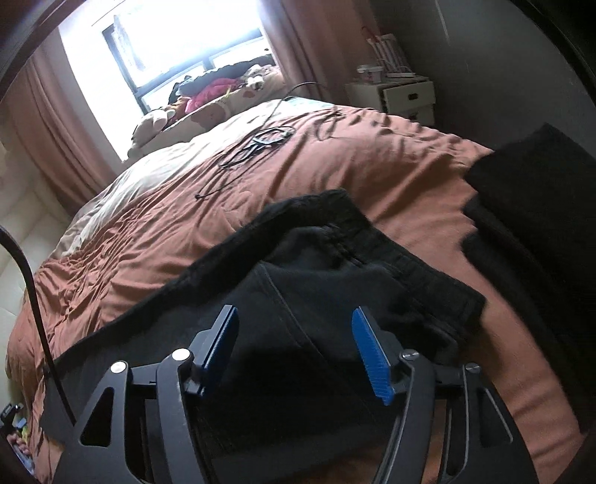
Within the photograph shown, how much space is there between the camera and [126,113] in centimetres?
120.8

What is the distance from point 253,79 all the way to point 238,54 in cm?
98.0

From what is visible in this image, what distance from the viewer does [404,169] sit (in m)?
0.292

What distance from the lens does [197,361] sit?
0.072m

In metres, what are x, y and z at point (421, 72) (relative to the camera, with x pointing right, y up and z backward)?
(0.811, 1.195, -1.059)

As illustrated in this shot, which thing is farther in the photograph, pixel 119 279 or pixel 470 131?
pixel 470 131

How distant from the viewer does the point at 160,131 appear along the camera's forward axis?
1.044 m

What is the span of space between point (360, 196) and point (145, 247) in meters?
0.424

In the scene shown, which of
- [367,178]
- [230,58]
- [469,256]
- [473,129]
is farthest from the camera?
[230,58]

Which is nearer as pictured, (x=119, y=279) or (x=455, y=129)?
(x=119, y=279)

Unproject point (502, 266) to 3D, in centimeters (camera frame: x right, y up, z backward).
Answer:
(18.0, -1.0, -15.2)

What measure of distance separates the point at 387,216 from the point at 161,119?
1326 mm

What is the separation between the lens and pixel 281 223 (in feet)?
0.793

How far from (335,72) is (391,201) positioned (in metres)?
1.395

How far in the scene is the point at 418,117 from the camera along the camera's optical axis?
117.3cm

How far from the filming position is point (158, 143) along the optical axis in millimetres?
1059

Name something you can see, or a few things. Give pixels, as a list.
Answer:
- elastic waistband (421,272)
- pants (283,283)

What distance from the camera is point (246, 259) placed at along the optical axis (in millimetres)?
244
